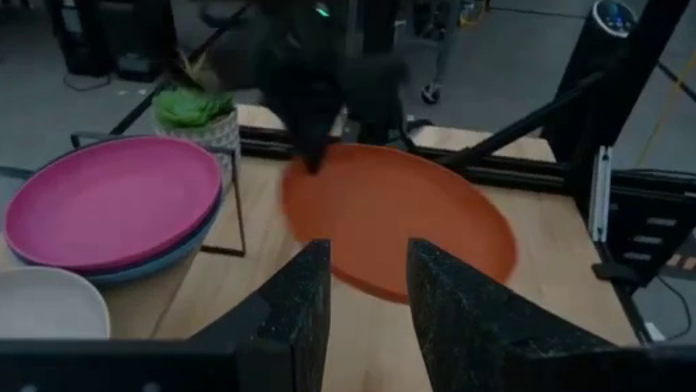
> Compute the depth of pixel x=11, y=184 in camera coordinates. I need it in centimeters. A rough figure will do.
198
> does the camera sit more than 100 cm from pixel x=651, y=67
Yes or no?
no
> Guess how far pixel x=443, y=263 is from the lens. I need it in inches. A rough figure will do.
4
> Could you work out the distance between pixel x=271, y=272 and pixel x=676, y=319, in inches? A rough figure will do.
69
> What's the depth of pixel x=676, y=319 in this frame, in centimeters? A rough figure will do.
167
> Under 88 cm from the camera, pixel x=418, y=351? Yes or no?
yes
